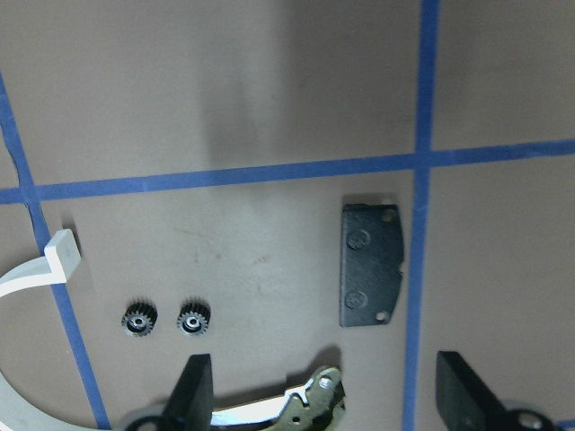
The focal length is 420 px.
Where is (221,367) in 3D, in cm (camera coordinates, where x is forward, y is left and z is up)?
(30.9, 5.1, -11.2)

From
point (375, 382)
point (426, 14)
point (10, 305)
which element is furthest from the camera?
point (375, 382)

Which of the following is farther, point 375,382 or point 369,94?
point 375,382

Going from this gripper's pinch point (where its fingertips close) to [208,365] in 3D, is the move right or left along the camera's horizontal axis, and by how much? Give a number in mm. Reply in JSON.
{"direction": "left", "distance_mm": 40}

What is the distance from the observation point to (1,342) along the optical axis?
0.964 ft

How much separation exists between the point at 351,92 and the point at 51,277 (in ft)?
0.682

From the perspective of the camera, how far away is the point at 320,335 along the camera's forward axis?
0.302m

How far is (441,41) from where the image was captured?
231 mm

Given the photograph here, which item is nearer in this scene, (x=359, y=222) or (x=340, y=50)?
(x=340, y=50)

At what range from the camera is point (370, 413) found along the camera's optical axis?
0.331 m

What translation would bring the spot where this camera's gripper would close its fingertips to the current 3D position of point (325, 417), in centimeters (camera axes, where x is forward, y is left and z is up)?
(14.2, -1.4, -8.8)

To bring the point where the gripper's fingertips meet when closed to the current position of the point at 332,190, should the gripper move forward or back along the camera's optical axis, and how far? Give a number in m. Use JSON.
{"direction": "forward", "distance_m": 0.101}

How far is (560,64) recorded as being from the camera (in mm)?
237

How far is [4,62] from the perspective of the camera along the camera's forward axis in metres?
0.227

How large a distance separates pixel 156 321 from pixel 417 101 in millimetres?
225

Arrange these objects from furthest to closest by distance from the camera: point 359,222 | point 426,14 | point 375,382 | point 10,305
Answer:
point 375,382
point 10,305
point 359,222
point 426,14

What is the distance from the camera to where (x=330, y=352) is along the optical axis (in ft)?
1.009

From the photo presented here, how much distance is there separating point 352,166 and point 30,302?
235 millimetres

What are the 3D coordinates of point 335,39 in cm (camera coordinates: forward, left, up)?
(22.9, -2.5, 9.8)

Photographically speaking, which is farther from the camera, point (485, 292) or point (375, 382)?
point (375, 382)

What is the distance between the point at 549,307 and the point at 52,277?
334 millimetres

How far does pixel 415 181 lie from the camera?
0.261m

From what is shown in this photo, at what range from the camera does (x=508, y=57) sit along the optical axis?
235mm

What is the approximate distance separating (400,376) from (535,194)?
16.3cm

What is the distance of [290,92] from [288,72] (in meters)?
0.011

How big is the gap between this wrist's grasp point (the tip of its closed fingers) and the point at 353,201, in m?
0.127

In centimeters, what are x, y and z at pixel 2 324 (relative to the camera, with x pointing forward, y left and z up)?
(28.9, 20.0, -7.5)
